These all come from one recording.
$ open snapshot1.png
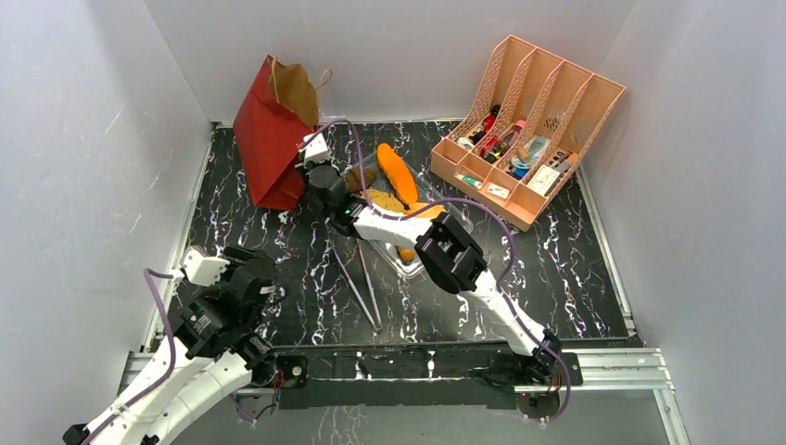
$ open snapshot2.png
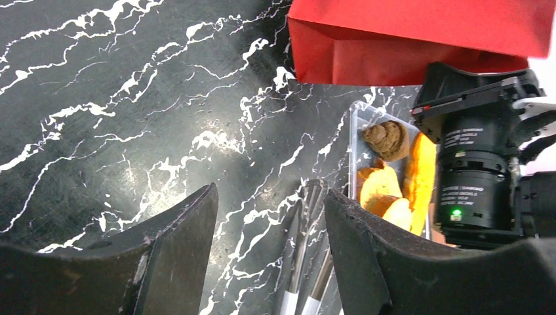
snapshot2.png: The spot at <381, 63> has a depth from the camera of 33.9 cm.
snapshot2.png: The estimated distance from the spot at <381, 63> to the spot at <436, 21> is 6.9 cm.
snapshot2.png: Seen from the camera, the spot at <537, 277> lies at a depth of 3.3 cm.
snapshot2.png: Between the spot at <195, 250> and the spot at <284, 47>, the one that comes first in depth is the spot at <195, 250>.
